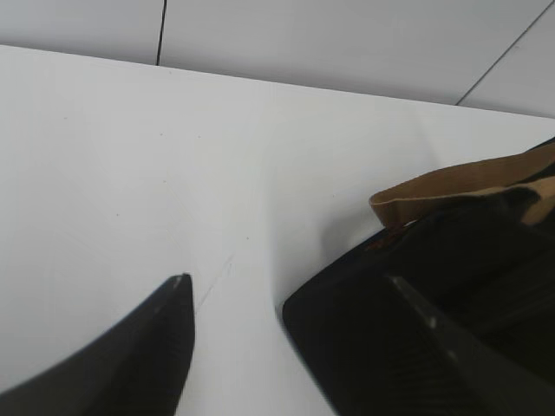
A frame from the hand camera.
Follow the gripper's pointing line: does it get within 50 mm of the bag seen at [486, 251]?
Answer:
Nope.
